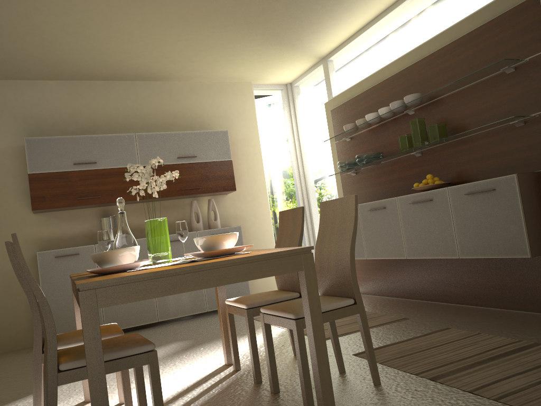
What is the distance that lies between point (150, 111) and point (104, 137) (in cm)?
82

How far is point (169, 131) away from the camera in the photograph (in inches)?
236

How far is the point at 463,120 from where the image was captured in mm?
3935

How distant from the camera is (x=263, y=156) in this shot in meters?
6.63

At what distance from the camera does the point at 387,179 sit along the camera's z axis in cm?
490

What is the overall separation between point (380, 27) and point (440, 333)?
326 centimetres

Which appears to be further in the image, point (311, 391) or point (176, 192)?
point (176, 192)

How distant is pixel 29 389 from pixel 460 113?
3988mm

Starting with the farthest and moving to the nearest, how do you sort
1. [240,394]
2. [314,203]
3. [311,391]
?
1. [314,203]
2. [240,394]
3. [311,391]

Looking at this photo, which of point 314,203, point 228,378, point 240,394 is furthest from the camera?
point 314,203

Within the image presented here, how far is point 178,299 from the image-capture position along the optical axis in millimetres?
5463

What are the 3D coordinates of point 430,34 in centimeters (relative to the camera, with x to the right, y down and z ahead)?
(150, -157, 437)

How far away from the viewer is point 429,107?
427 cm

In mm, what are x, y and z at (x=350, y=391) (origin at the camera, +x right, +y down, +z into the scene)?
(416, 982, 2435)

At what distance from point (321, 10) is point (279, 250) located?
3370 mm

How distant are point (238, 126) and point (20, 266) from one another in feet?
14.0

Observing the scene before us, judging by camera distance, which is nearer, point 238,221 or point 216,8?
point 216,8

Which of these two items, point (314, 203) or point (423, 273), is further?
point (314, 203)

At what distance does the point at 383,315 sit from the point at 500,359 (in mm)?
1622

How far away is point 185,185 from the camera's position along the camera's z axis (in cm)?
565

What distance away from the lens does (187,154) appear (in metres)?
5.70

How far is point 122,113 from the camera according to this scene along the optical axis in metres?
5.78

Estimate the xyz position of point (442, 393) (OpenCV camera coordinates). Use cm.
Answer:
(83, 91, 224)
